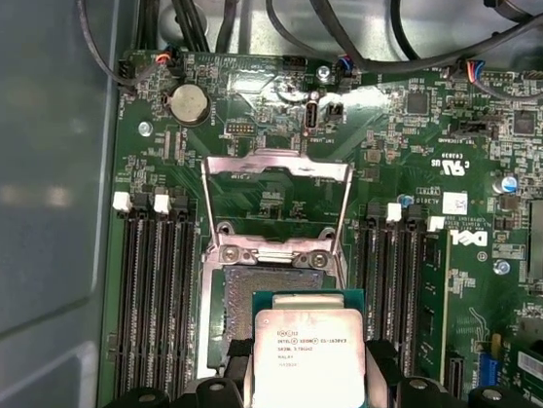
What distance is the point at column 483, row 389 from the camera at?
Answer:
10.0 centimetres, roughly.
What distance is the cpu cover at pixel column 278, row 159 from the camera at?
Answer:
20.5 centimetres, roughly.
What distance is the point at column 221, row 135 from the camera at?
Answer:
20.9 centimetres, roughly.
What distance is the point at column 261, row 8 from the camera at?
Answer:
22.5 centimetres, roughly.
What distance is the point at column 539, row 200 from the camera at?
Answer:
19.6 centimetres, roughly.
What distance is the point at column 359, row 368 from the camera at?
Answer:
14.3 centimetres, roughly.
